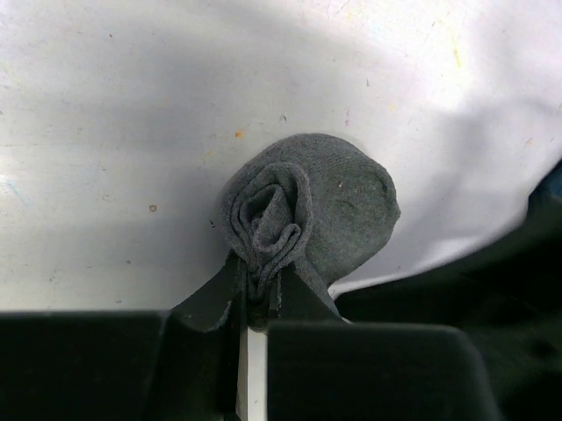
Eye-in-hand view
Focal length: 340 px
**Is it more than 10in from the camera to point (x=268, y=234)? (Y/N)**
N

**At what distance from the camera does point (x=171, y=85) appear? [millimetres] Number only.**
116

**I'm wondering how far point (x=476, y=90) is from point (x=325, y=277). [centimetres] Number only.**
15.5

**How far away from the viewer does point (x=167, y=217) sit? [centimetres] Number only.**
13.2

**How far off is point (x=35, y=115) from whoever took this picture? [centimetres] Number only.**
9.8

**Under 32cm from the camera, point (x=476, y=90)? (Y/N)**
Y

